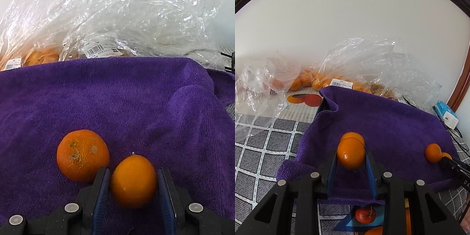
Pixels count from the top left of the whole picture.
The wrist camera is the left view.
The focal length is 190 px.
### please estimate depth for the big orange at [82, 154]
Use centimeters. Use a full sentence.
The big orange at [82, 154] appears at a camera distance of 12.6 centimeters.

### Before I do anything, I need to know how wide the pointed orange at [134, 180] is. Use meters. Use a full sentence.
Side to side, the width of the pointed orange at [134, 180] is about 0.028 meters.

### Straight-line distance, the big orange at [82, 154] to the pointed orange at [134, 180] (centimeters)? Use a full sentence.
The distance from the big orange at [82, 154] to the pointed orange at [134, 180] is 4.4 centimeters.

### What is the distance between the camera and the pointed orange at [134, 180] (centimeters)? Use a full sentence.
In camera coordinates, the pointed orange at [134, 180] has a depth of 10.4 centimeters.

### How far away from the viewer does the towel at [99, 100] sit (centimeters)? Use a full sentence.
Measured from the camera, the towel at [99, 100] is 21.3 centimeters away.

